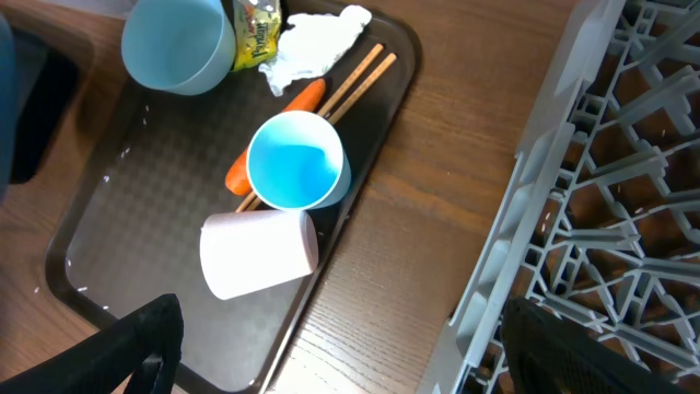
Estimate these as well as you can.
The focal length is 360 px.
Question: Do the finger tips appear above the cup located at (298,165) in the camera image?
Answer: No

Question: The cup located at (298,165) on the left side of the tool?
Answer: Yes

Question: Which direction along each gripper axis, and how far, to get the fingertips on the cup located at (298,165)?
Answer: 4.7 centimeters left; 4.1 centimeters down; 24.0 centimeters forward

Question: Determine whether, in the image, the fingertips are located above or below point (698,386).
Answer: Above

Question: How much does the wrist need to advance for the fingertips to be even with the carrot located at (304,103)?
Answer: 27.3 centimeters

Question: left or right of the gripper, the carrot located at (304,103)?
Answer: Left

